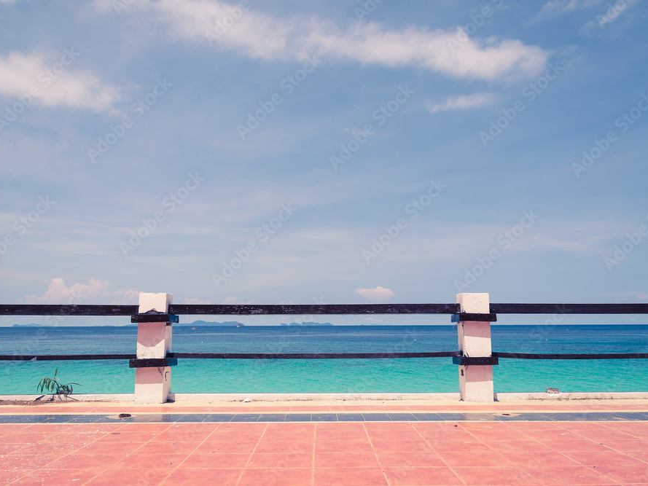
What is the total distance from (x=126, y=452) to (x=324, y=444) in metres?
2.03

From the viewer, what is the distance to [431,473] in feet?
12.6

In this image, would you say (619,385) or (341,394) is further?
(619,385)

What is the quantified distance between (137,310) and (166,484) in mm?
3830

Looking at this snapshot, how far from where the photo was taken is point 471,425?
5.61 m

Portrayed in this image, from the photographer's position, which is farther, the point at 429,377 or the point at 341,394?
the point at 429,377

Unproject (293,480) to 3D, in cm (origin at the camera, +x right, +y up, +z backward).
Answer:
(-25, -197, -369)

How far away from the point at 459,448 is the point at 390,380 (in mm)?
25375

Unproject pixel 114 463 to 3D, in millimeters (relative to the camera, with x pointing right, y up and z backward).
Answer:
(-1959, -2067, -4158)

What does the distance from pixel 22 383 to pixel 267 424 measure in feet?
94.3

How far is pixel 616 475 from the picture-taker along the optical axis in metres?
3.78

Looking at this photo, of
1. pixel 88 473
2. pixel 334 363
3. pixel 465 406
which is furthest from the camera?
pixel 334 363

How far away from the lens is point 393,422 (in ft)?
19.0

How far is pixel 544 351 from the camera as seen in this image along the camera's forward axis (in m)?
61.1

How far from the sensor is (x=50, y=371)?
36.1 metres

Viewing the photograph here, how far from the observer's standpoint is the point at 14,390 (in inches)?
960

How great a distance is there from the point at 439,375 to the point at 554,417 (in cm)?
2582

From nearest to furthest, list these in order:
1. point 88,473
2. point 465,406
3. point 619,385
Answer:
1. point 88,473
2. point 465,406
3. point 619,385

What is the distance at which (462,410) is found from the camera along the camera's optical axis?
256 inches

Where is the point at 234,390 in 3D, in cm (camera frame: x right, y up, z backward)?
(-502, -832, -2491)

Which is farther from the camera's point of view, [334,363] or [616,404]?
[334,363]

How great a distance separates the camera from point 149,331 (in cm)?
692

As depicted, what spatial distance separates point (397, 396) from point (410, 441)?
2.49 m
